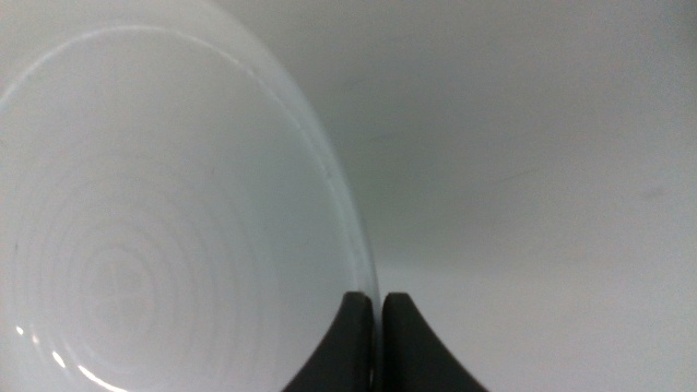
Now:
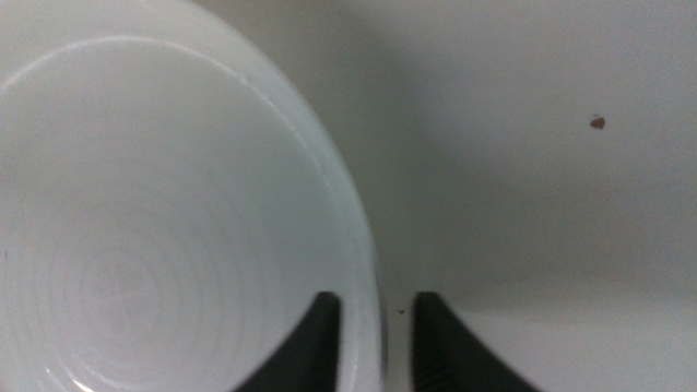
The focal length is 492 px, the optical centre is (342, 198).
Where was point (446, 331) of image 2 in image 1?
on the gripper
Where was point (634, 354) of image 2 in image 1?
out of view
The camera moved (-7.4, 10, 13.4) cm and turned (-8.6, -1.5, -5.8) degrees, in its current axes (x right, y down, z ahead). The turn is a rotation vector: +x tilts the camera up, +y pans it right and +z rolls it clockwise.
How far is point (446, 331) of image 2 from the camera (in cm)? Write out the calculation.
Match in image 1: it moves with the camera, so can't triangulate
Estimated depth ~ 9.5 cm
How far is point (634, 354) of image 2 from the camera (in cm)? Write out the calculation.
Match in image 1: out of view, so can't triangulate
Estimated depth ~ 10.9 cm
